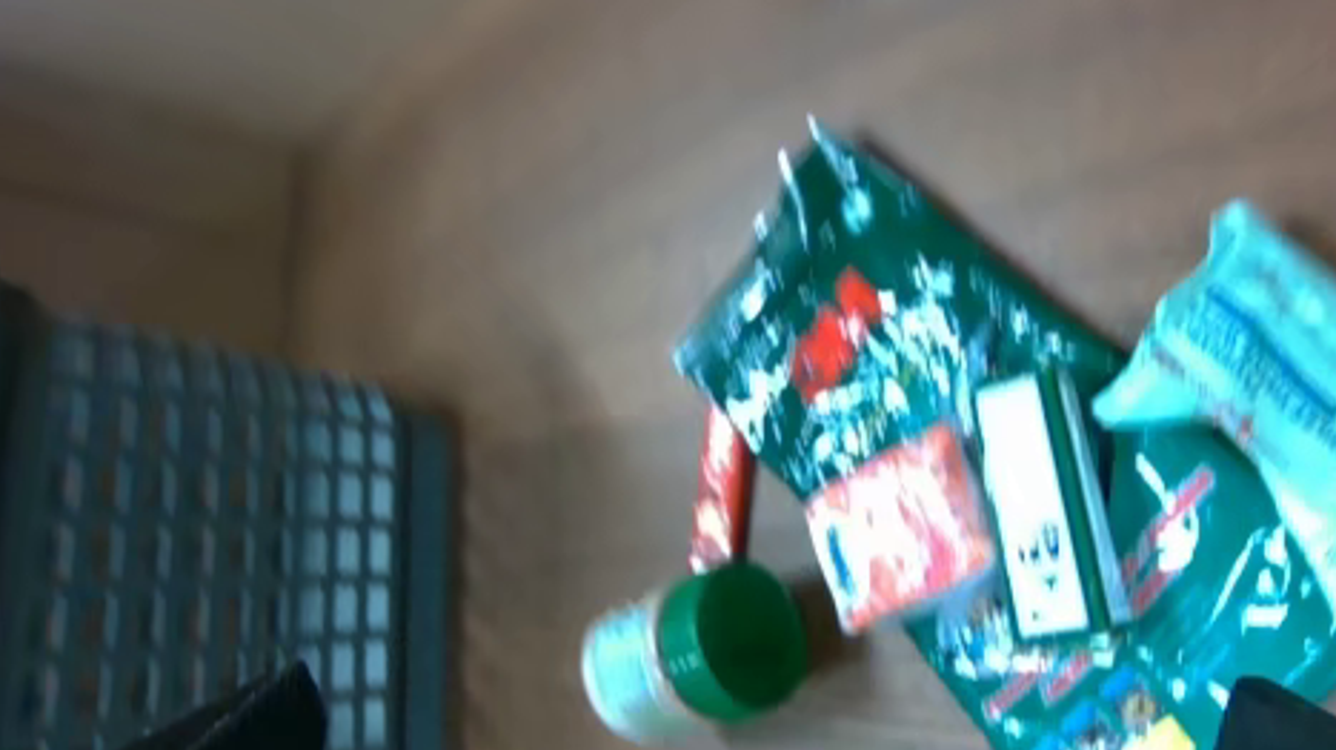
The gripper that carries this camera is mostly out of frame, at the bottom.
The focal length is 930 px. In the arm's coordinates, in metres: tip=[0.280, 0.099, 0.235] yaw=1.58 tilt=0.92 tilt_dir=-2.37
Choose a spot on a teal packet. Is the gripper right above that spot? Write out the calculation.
Teal packet: at (871, 319)
Spot straight below the gripper: (1328, 611)
Offset right in the image ≈ -0.161 m
Offset up in the image ≈ 0.113 m
Image right, in the arm's axes = (cos(yaw), sin(yaw)) = (cos(1.58), sin(1.58)) = (-0.009, 1.000)
Image up, in the arm's axes = (-sin(yaw), cos(yaw)) = (-1.000, -0.009)
Move = offset right × image right + offset up × image up = -0.161 × (-0.009, 1.000) + 0.113 × (-1.000, -0.009) = (-0.112, -0.162) m
Target = tip + move = (0.280, 0.099) + (-0.112, -0.162) = (0.168, -0.063) m
Distance to move = √((-0.112)² + (-0.162)²) = 0.197 m
Lined up (within 0.02 m)? 0.197 ≥ 0.02, so no
